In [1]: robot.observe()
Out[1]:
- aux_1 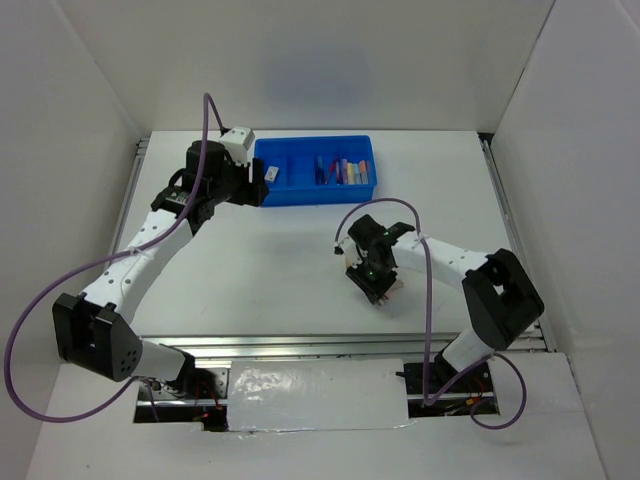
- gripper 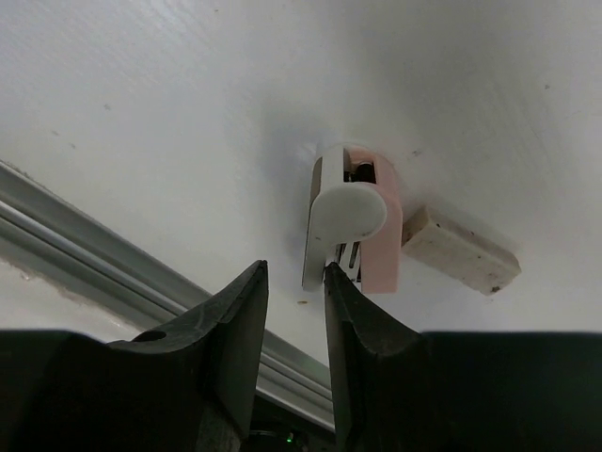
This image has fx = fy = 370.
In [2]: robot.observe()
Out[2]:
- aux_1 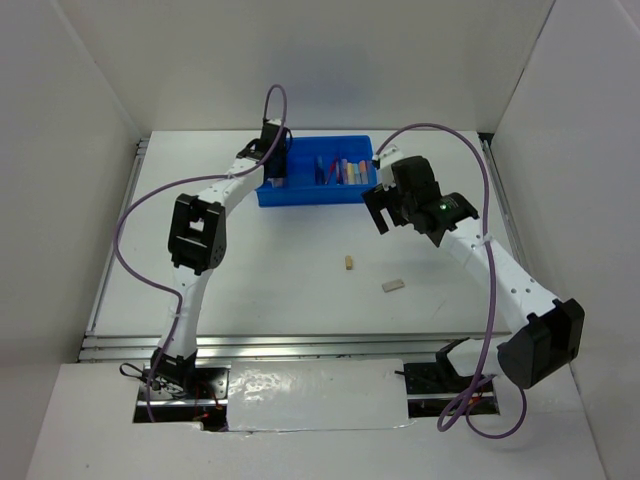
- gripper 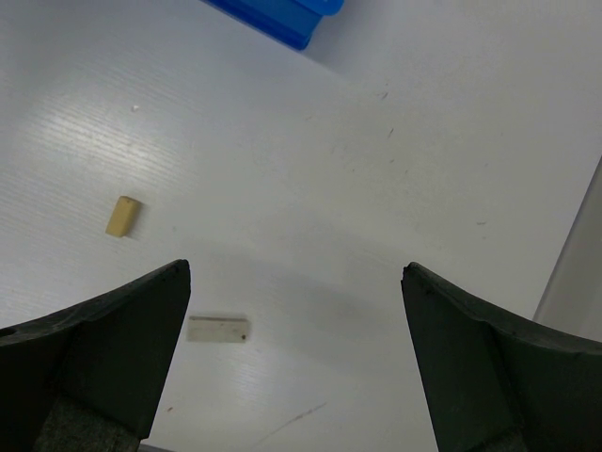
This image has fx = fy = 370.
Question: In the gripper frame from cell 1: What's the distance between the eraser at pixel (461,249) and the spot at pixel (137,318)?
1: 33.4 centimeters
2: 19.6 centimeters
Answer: 2

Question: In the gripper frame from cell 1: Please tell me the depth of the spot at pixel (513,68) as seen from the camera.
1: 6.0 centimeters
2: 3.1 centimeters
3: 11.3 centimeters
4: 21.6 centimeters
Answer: 3

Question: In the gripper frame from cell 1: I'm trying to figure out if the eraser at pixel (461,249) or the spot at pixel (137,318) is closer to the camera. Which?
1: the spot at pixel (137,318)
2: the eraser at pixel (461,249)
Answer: 2

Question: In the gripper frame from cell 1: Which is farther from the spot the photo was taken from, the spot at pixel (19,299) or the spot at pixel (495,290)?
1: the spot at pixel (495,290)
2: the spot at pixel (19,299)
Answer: 2

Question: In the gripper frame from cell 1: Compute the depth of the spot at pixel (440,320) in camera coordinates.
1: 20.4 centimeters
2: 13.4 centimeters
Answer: 1

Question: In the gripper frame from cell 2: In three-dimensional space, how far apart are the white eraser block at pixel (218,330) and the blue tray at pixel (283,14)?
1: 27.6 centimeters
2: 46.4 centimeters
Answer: 1

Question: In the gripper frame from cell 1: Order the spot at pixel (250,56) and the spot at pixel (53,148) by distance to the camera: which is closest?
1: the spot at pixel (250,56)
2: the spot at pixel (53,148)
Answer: 1

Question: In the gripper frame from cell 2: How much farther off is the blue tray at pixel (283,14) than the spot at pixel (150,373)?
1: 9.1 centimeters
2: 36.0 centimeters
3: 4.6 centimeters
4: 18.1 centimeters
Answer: 4

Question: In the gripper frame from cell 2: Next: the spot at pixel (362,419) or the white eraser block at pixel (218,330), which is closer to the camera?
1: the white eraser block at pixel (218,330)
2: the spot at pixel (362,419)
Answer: 1

